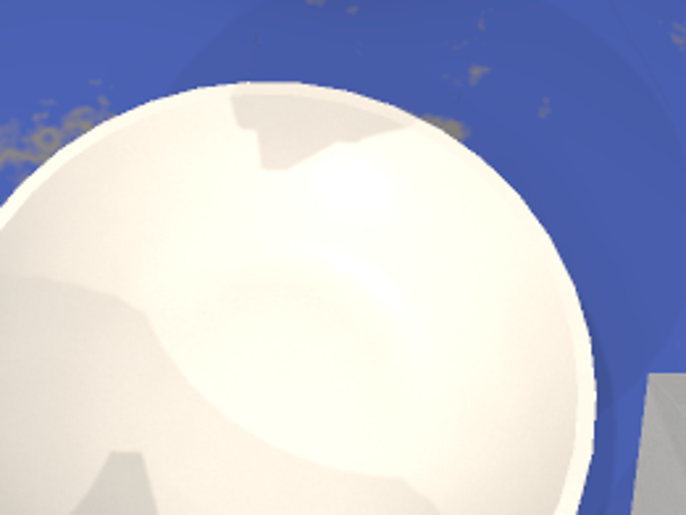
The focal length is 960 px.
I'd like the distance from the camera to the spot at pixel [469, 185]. I'd say 7.4 in.
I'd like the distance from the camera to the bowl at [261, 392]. I'd say 7.5 in.
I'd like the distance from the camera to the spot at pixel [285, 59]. I'd say 9.0 in.
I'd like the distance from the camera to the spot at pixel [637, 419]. I'd say 7.8 in.
